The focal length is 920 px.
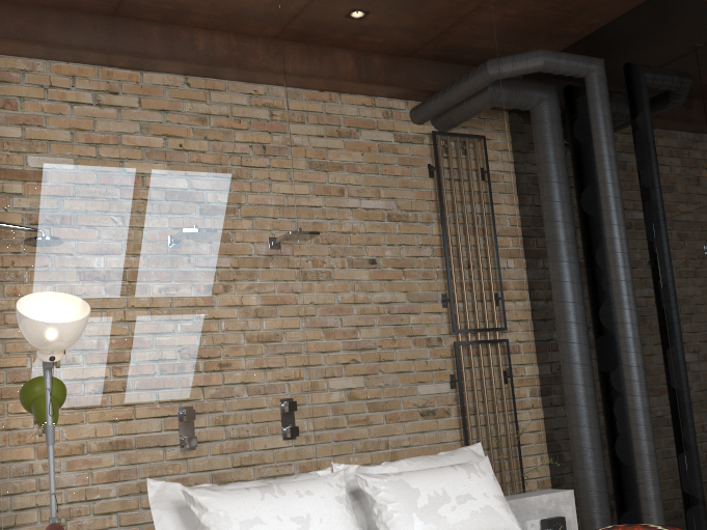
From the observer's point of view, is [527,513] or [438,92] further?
[438,92]

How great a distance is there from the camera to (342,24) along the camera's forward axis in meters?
5.01

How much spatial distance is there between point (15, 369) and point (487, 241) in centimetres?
258

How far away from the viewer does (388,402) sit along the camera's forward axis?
4702mm

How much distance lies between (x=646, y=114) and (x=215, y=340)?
10.0ft

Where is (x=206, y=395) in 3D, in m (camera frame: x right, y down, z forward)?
(-0.68, 0.60, 4.26)

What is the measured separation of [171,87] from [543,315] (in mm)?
3224

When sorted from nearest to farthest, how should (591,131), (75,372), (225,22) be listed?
(75,372) → (225,22) → (591,131)

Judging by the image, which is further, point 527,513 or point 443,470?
point 527,513

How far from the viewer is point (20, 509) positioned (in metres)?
3.81

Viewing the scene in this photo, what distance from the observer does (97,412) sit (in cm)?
403

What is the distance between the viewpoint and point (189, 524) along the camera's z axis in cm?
374

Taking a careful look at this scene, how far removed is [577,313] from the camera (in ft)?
19.3

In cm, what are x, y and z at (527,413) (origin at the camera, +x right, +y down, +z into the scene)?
(98, 83, 511)

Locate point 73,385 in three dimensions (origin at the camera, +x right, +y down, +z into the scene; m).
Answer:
(-1.20, 0.52, 4.00)

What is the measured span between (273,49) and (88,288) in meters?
1.57

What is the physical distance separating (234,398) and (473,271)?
1.58 m

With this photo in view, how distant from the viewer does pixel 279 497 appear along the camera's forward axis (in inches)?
148

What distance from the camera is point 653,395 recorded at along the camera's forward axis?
5.56 metres

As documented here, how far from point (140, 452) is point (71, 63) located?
178cm

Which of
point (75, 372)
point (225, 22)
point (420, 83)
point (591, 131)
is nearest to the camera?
point (75, 372)

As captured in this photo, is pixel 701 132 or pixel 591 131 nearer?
pixel 701 132

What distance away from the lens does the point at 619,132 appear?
5.83 m
